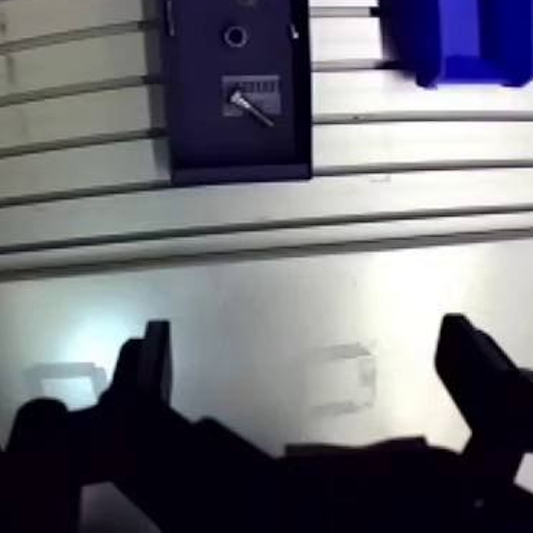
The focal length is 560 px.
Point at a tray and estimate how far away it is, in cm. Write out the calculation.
Location: (205, 148)
Edges: (165, 88), (309, 82)
Size in the image = sqrt((309 - 165)^2 + (88 - 82)^2) = 144 px
Actual size ≈ 12.5 cm
Distance = focal length * actual size / size in the image = 560 * 12.5 / 144 = 48.6 cm
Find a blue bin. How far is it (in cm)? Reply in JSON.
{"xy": [468, 49], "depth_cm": 45.1}
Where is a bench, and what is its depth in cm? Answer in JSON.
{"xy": [322, 266], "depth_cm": 53.8}
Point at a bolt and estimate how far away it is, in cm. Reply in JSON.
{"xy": [250, 107], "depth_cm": 46.8}
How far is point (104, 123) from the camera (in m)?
0.488
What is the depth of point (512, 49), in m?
0.415
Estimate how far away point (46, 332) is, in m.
0.567
